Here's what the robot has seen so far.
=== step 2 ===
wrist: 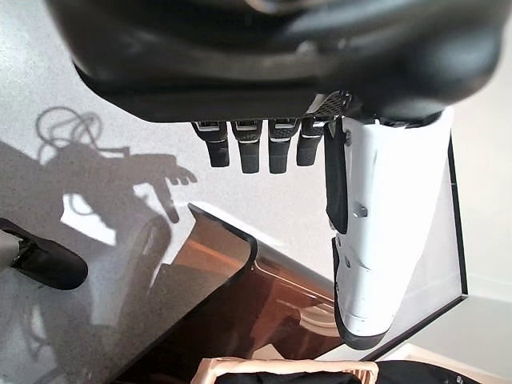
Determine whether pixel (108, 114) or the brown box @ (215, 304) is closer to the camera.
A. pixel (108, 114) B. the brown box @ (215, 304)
B
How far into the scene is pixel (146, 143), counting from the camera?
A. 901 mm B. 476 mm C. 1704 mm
B
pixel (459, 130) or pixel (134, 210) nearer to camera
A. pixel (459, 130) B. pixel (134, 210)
B
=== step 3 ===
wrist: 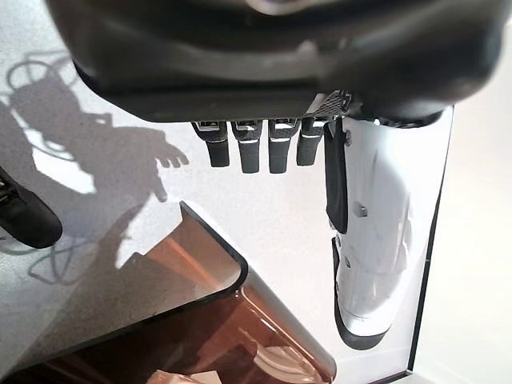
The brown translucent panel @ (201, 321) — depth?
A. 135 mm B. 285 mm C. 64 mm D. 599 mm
B
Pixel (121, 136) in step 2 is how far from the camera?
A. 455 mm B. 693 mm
A
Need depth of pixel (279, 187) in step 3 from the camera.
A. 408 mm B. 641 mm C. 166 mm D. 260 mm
B
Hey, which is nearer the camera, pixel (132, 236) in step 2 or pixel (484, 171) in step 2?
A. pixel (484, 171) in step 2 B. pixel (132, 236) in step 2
B
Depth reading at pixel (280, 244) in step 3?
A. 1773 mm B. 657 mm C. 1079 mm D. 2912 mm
B
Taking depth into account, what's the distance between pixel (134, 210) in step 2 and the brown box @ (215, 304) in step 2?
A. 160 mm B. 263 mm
B
